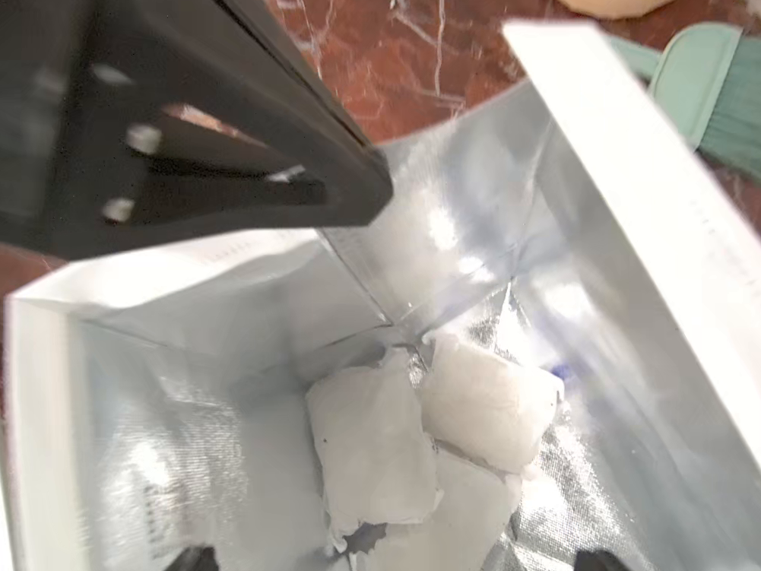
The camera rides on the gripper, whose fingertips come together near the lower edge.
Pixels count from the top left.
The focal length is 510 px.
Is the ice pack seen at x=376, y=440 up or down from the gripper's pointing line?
Down.
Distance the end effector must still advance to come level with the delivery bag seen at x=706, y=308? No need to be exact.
0.03 m.
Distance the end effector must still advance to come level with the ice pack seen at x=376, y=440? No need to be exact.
0.20 m.
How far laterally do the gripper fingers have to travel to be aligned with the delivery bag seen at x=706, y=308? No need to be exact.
Right 0.06 m.
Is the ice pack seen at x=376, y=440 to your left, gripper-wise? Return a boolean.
True
